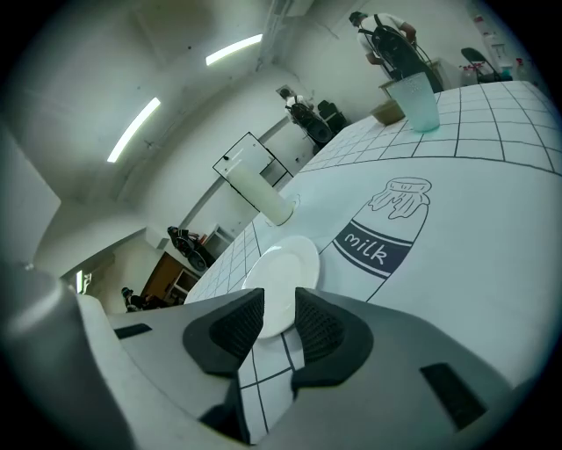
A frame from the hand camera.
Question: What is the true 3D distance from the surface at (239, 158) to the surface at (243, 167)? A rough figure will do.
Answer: Approx. 3.1 m

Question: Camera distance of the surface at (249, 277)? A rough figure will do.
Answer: Approx. 0.2 m

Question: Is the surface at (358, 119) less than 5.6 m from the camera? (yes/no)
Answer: Yes

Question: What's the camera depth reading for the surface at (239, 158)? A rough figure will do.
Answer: Approx. 2.9 m

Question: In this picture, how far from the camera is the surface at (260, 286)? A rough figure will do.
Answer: Approx. 0.2 m

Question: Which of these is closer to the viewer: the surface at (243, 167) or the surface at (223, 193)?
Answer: The surface at (243, 167)

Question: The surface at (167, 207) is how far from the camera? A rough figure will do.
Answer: Approx. 2.8 m

